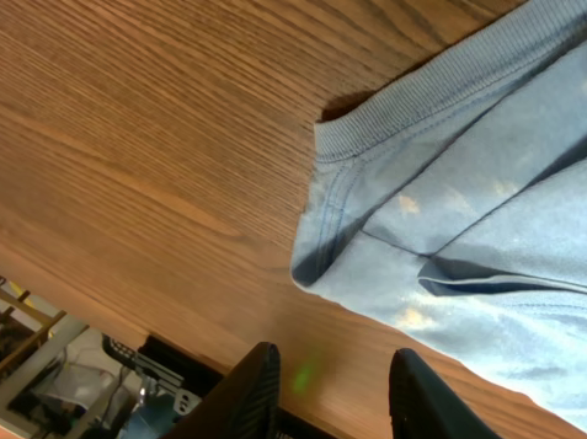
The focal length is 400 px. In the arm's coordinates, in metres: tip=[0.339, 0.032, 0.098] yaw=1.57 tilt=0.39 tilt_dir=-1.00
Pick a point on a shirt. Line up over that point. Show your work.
Shirt: at (533, 210)
Going straight down, the gripper lands at: (415, 161)
Gap right in the picture ≈ 0.052 m
Gap up in the picture ≈ -0.013 m
Picture right, in the arm's axes = (cos(yaw), sin(yaw)) = (cos(1.57), sin(1.57)) = (0.001, 1.000)
Picture up, in the arm's axes = (-sin(yaw), cos(yaw)) = (-1.000, 0.001)
Move = gap right × picture right + gap up × picture up = 0.052 × (0.001, 1.000) + (-0.013) × (-1.000, 0.001) = (0.013, 0.052) m
New position = tip + move = (0.339, 0.032) + (0.013, 0.052) = (0.352, 0.084) m
Length of the move = √(0.013² + 0.052²) = 0.054 m
Lined up before moving (within 0.02 m)? 0.054 ≥ 0.02, so no
